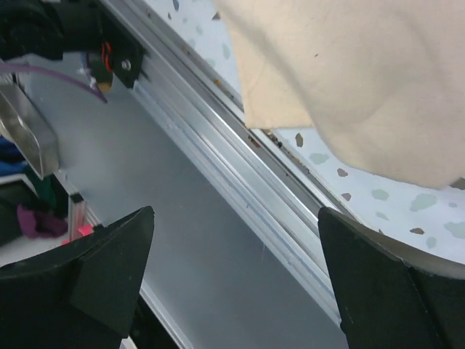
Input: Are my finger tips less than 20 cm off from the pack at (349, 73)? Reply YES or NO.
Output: YES
